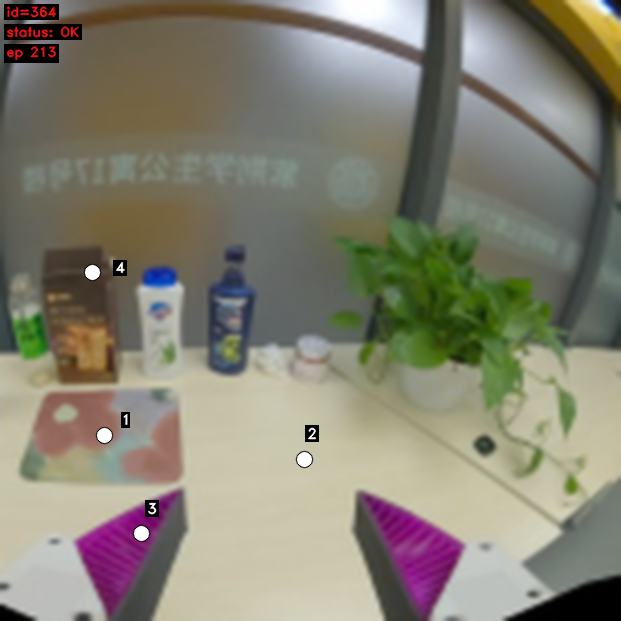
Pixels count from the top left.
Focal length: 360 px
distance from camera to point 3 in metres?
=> 0.100m
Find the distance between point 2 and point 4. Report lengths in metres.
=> 0.442m
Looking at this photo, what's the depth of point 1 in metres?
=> 0.456m
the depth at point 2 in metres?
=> 0.510m
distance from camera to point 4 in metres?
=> 0.479m
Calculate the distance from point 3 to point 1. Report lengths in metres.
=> 0.449m
